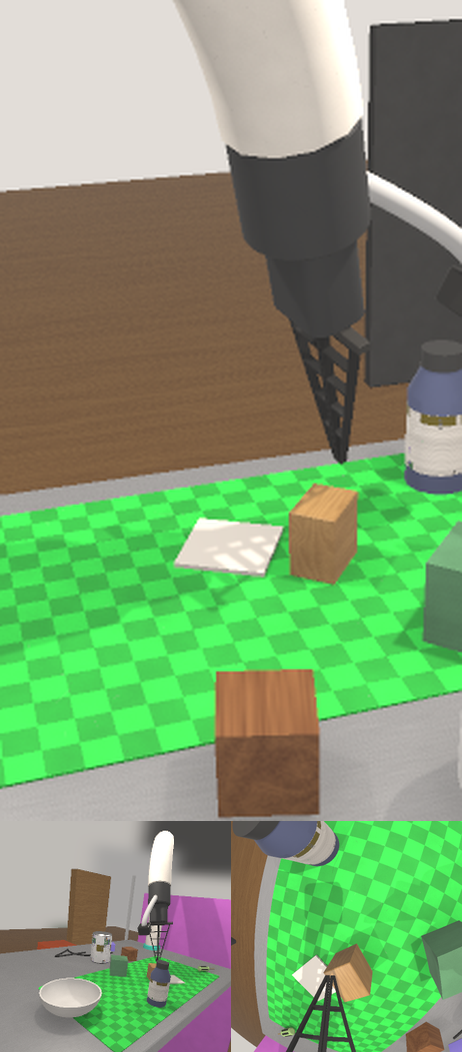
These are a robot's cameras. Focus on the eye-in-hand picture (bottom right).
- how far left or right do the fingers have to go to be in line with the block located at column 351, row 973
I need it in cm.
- Maybe 1.7cm to the right.
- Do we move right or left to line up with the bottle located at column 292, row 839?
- Left!
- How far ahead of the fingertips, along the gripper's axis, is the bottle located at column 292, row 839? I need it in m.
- 0.021m along the approach axis.
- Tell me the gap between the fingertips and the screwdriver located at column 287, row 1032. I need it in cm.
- It's 26.2cm.
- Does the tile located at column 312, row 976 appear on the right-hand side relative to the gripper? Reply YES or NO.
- NO.
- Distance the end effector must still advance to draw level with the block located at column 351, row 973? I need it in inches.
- Something like 0.5in.
